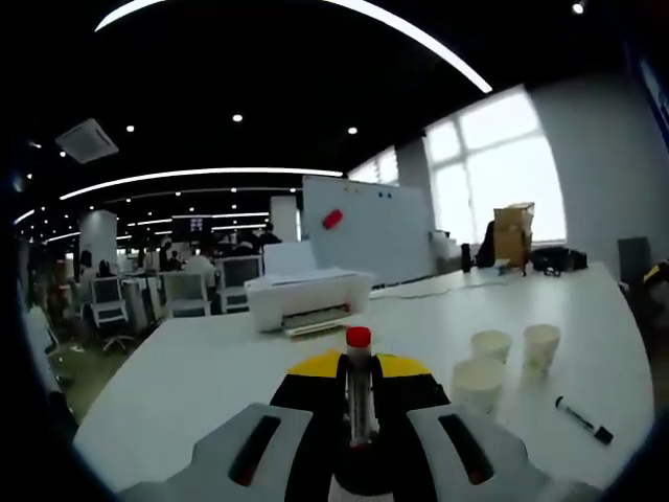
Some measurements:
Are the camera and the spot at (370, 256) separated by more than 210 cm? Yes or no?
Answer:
No
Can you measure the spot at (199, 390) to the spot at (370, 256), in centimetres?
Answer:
~106.1 cm
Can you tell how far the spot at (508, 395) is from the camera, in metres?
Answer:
~0.215 m
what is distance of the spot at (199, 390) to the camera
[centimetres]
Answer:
~27.2 cm
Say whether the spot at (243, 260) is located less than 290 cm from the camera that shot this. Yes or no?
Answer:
Yes
